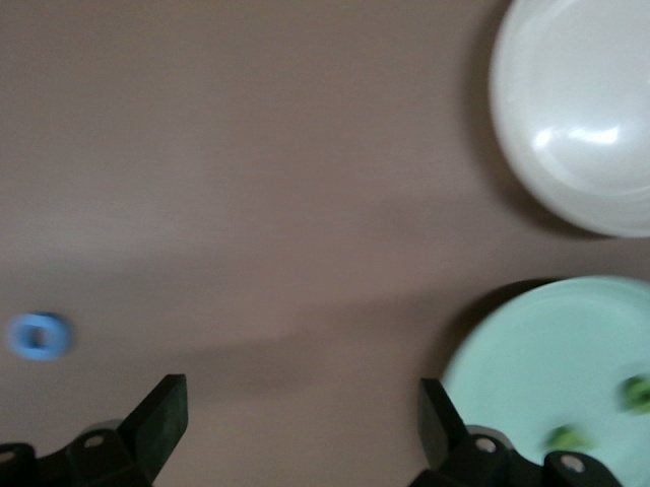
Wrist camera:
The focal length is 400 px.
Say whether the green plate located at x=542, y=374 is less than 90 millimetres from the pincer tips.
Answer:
No.
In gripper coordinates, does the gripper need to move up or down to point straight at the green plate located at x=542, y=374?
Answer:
Down.
